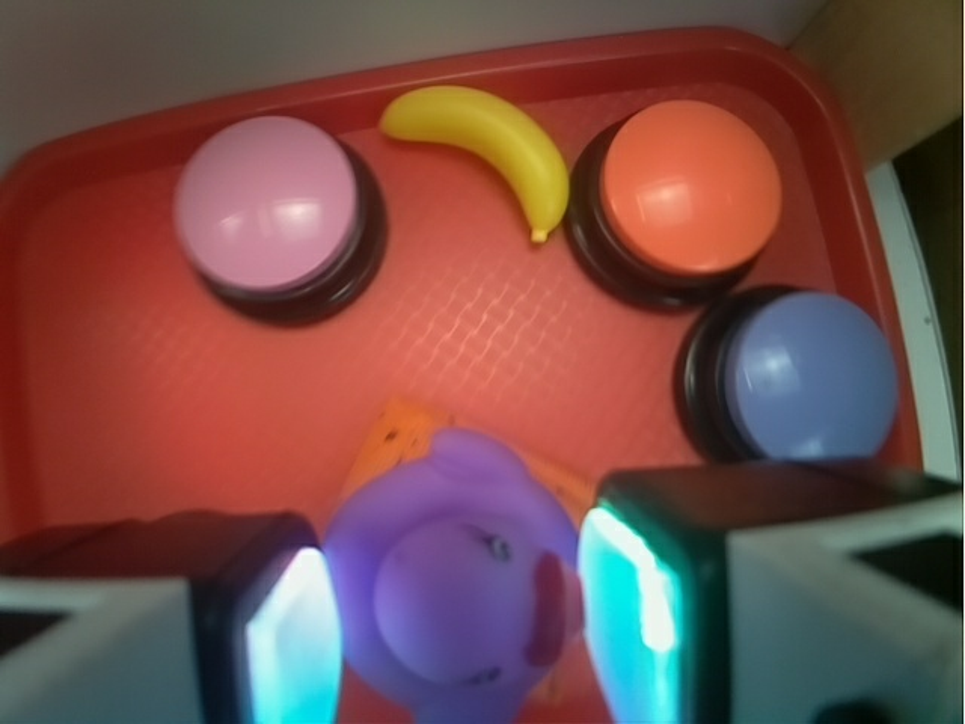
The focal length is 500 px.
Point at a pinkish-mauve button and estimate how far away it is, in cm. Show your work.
Position in the image: (266, 199)
Edges: (175, 203), (356, 203)
Span in pixels = 356 - 175 = 181 px
True span ≈ 7.0 cm
Distance from the camera = focal length × true span / span in pixels = 500 × 7.0 / 181 = 19.3 cm
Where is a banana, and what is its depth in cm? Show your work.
Position in the image: (471, 119)
Edges: (412, 92), (566, 204)
Span in pixels = √((566 - 412)² + (204 - 92)²) = 190 px
True span ≈ 8.1 cm
Distance from the camera = focal length × true span / span in pixels = 500 × 8.1 / 190 = 21.3 cm
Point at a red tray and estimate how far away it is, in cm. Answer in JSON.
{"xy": [153, 400], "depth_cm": 21.4}
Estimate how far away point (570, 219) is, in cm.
20.6
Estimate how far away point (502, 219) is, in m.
0.218
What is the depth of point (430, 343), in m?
0.214
